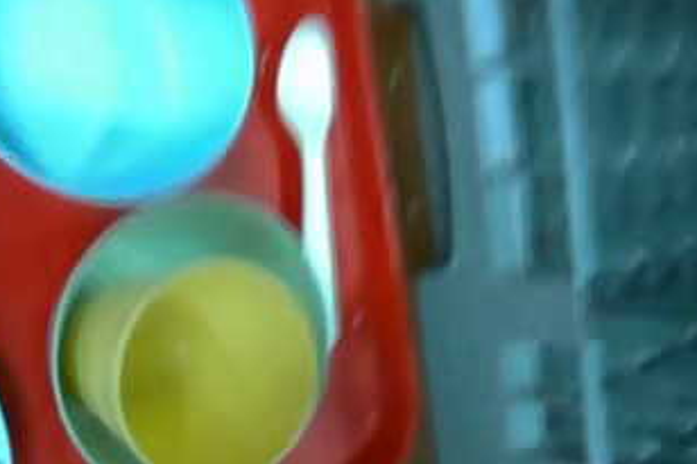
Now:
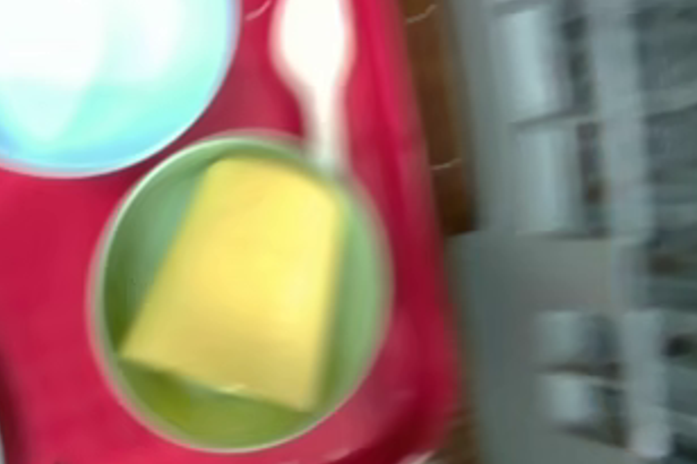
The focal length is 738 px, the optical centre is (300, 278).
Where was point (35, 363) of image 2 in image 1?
[43, 378]
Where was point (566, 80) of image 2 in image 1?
[525, 136]
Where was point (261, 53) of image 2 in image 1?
[265, 97]
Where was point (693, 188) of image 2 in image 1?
[619, 240]
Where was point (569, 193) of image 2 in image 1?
[523, 235]
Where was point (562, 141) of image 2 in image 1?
[521, 189]
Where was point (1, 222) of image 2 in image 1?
[18, 241]
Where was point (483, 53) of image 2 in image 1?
[454, 109]
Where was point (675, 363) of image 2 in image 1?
[606, 396]
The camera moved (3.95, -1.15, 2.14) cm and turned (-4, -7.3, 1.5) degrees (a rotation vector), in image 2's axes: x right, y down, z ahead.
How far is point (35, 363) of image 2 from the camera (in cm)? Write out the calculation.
Match in image 1: (43, 378)
Lens distortion: small
Corrected for the turn = (43, 378) rotated by (4, 7.3, -1.5) degrees = (148, 329)
Parallax in x = 148 - 35 = 113 px
Pixels from centre = 148 - 300 = -152 px
Depth = (focal length * move right - pixels from centre * move ahead) / parallax = (738 * 3.95 - (-152) * 2.14) / 113 = (2915.1 - (-325.28)) / 113 = 3240.38 / 113 = 28.7 cm
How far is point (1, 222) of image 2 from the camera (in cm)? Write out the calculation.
Match in image 1: (18, 241)
Lens distortion: small
Corrected for the turn = (18, 241) rotated by (4, 7.3, -1.5) degrees = (119, 197)
Parallax in x = 119 - 1 = 118 px
Pixels from centre = 119 - 300 = -181 px
Depth = (focal length * move right - pixels from centre * move ahead) / parallax = (738 * 3.95 - (-181) * 2.14) / 118 = (2915.1 - (-387.34)) / 118 = 3302.44 / 118 = 28.0 cm
